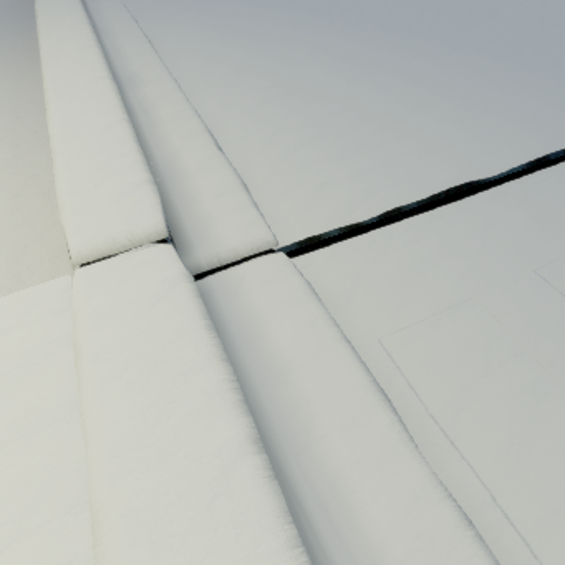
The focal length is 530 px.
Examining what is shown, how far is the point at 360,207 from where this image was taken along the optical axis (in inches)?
94.6

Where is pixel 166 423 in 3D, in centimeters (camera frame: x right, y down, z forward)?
(-26, 32, 137)

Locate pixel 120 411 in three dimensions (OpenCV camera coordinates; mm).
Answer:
(-382, 297, 1420)

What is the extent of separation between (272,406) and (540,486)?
2.48ft

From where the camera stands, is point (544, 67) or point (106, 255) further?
point (544, 67)

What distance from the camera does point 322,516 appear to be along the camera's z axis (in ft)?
4.57

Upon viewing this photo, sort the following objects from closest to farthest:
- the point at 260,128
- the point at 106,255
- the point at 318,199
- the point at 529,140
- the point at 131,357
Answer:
the point at 131,357
the point at 106,255
the point at 318,199
the point at 529,140
the point at 260,128

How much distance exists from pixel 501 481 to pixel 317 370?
1.95ft

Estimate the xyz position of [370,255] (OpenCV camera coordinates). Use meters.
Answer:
(0.37, -0.12, 2.15)

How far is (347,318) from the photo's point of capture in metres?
1.94

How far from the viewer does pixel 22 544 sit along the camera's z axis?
1.26 metres

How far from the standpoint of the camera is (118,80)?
3.59m

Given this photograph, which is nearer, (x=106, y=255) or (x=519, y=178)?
(x=106, y=255)

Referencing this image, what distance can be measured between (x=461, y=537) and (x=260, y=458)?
0.50 metres

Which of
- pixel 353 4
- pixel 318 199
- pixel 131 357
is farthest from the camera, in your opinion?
pixel 353 4

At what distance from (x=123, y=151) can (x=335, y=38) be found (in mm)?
2486

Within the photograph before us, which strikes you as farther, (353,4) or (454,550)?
(353,4)

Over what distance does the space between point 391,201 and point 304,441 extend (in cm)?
126

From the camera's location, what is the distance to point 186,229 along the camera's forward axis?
2.29m

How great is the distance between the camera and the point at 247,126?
122 inches

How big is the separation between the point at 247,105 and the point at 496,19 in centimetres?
258

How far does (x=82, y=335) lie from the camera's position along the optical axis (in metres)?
1.65

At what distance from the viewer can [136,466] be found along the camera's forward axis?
4.30ft
